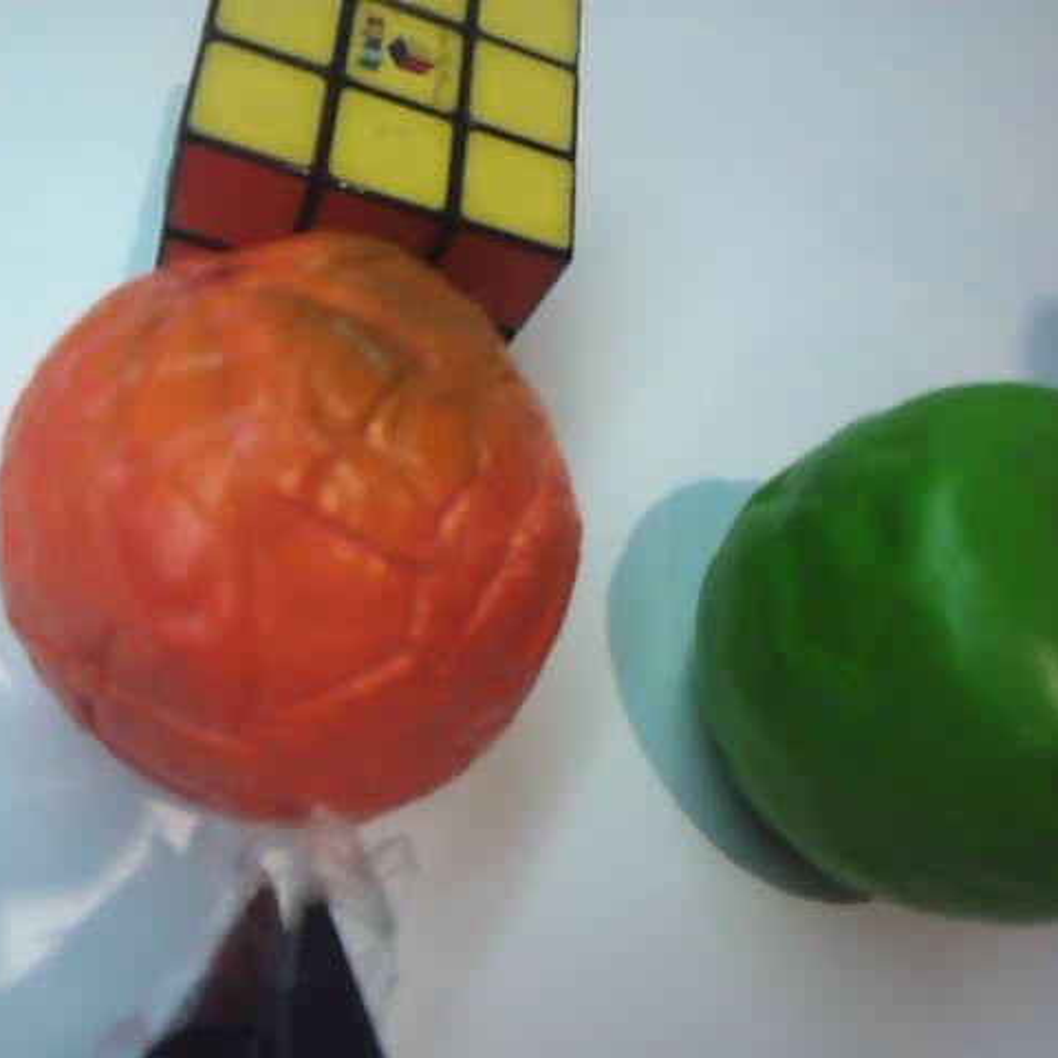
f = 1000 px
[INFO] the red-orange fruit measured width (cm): 7
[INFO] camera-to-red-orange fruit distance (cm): 10
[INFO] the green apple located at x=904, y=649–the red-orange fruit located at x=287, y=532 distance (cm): 9
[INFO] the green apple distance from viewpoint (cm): 13
